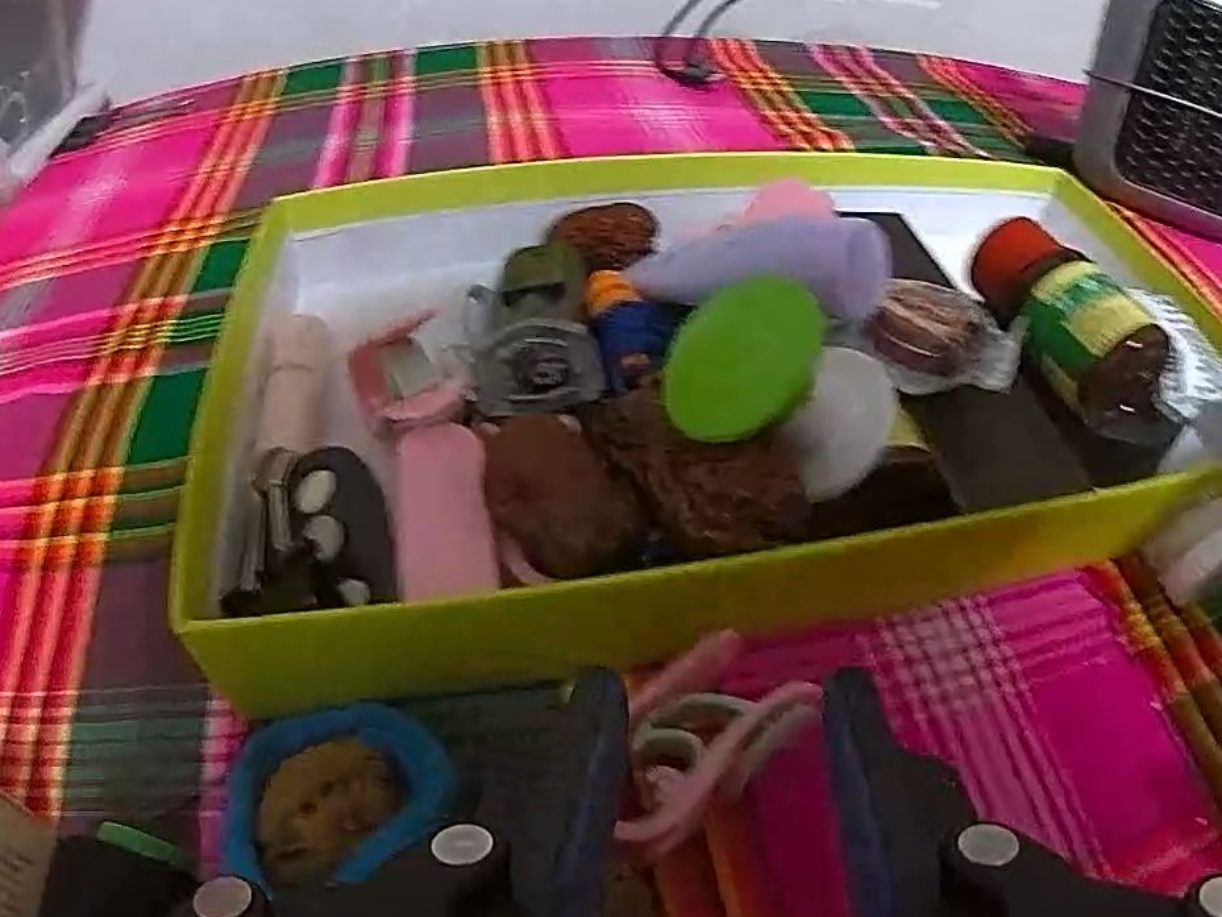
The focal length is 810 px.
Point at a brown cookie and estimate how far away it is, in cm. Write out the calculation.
Position in the image: (607, 233)
Edge pixels: (547, 236), (656, 236)
Apparent size = 656 - 547 = 109 px
Actual size ≈ 3.3 cm
Distance = focal length * actual size / apparent size = 810 * 3.3 / 109 = 24.5 cm
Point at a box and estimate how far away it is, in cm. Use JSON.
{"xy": [352, 257], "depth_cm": 22.2}
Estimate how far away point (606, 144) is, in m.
0.319
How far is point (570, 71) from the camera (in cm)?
37.9
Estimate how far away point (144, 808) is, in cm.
11.8
